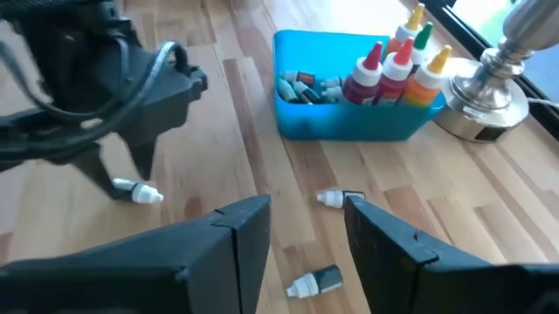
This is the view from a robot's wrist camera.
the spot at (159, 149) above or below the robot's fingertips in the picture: Above.
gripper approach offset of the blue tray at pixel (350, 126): 0.21 meters.
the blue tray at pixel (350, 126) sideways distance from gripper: Right by 0.06 meters.
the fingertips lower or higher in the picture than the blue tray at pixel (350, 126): Lower.
